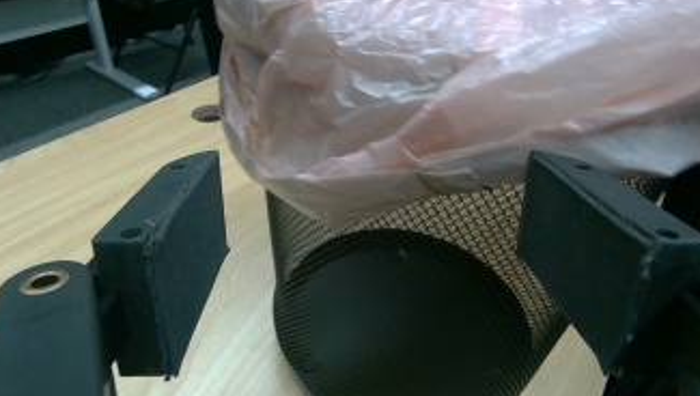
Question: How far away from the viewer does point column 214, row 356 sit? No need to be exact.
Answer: Relative to the camera, point column 214, row 356 sits at a depth of 34 cm.

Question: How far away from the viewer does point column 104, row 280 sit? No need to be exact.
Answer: Relative to the camera, point column 104, row 280 sits at a depth of 7 cm.

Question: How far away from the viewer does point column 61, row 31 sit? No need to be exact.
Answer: Relative to the camera, point column 61, row 31 sits at a depth of 213 cm.

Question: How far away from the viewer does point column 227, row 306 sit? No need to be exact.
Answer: Relative to the camera, point column 227, row 306 sits at a depth of 38 cm.

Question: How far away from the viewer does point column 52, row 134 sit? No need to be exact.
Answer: Relative to the camera, point column 52, row 134 sits at a depth of 172 cm.

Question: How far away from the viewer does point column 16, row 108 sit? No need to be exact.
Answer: Relative to the camera, point column 16, row 108 sits at a depth of 185 cm.

